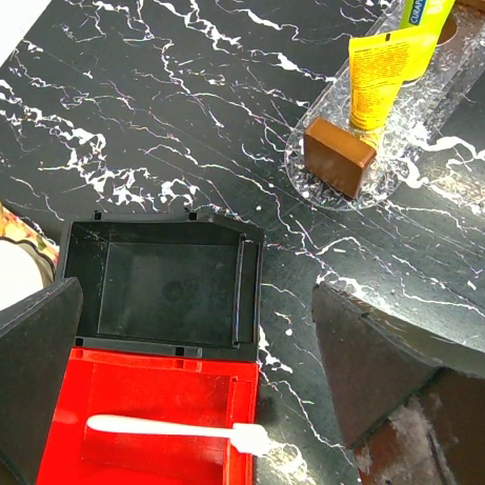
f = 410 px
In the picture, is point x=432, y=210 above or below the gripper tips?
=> Above
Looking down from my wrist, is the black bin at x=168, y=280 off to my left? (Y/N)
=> Y
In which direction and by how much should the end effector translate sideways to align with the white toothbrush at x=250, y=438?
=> Right: 0.042 m
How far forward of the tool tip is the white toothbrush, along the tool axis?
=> 0.005 m
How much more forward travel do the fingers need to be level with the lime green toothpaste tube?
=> 0.213 m
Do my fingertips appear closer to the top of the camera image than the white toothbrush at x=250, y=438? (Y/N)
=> Y
